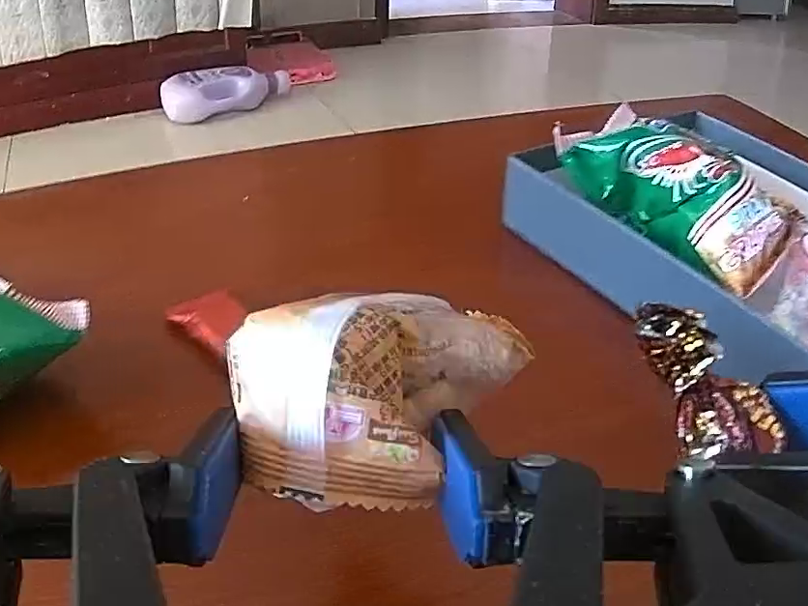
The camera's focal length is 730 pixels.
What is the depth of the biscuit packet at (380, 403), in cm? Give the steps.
Actual size ≈ 4.3 cm
Endpoints: (376, 293), (385, 511)
Apparent size = √((385 − 376)² + (511 − 293)²) = 218 px
Distance from the camera = focal length × actual size / apparent size = 730 × 4.3 / 218 = 14.4 cm
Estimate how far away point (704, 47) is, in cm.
252.6
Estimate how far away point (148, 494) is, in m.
0.104
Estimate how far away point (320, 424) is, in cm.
12.9
